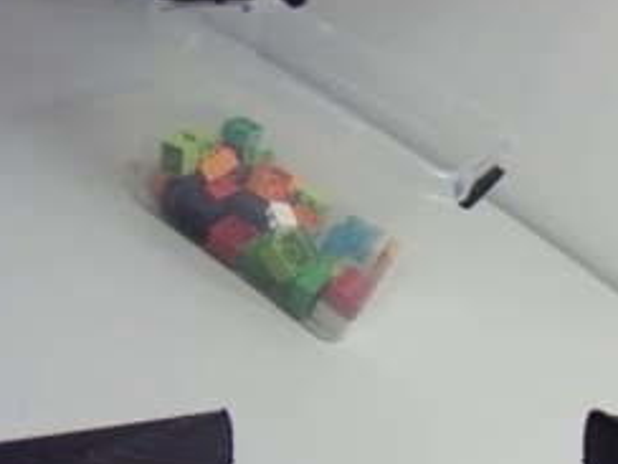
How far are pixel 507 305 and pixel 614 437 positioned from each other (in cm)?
52.4

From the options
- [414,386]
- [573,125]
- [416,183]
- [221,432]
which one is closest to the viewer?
[221,432]

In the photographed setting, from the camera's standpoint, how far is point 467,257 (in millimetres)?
630

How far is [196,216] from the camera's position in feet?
1.561

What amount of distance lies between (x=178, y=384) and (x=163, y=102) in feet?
0.718

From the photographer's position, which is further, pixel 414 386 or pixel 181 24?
pixel 414 386

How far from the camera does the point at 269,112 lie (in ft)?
1.259

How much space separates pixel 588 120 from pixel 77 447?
74.1 cm

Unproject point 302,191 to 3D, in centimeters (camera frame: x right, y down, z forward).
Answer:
(-0.5, -2.8, 39.8)

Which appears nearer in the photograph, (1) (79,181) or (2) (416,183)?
(2) (416,183)

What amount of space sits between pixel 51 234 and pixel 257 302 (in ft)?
0.593

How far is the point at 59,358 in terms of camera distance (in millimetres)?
352

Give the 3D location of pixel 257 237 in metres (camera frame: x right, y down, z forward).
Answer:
(-0.040, 0.004, 0.443)

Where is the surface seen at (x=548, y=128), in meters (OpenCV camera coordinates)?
(0.312, -0.143, 0.709)

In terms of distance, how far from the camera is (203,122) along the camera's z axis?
1.404 feet

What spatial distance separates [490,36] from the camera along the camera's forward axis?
0.721 metres

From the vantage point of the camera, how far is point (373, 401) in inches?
16.15

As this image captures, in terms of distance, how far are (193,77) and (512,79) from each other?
1.565 feet

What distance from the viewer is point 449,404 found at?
1.416 ft

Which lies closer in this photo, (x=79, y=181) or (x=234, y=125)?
(x=234, y=125)

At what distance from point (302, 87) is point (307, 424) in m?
0.226

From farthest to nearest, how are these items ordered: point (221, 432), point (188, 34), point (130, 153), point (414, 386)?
point (130, 153), point (414, 386), point (188, 34), point (221, 432)

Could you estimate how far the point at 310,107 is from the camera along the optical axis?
0.354 metres
